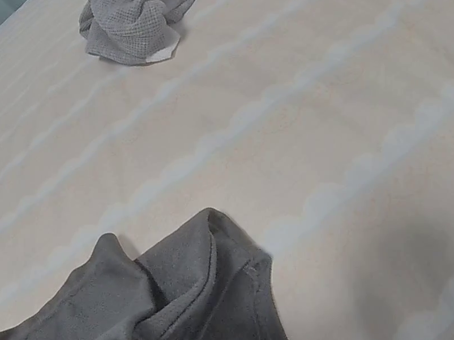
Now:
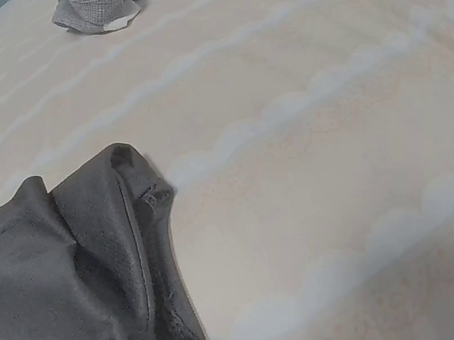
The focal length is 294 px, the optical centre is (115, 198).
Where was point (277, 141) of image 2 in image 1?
[361, 207]
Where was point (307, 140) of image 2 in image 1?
[387, 206]
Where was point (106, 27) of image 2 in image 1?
[148, 59]
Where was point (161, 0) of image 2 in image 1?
[201, 27]
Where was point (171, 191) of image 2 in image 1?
[268, 259]
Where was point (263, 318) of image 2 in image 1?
out of view
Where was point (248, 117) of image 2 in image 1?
[330, 180]
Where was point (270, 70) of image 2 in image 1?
[343, 125]
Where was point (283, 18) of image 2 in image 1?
[344, 61]
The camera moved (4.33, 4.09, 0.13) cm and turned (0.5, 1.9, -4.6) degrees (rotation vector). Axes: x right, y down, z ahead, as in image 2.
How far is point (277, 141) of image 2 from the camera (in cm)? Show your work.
Same point in image 1: (361, 207)
Lens distortion: too large to triangulate
Depth ≈ 12.2 cm
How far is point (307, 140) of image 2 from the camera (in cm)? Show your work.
Same point in image 1: (387, 206)
Lens distortion: too large to triangulate
Depth ≈ 11.4 cm
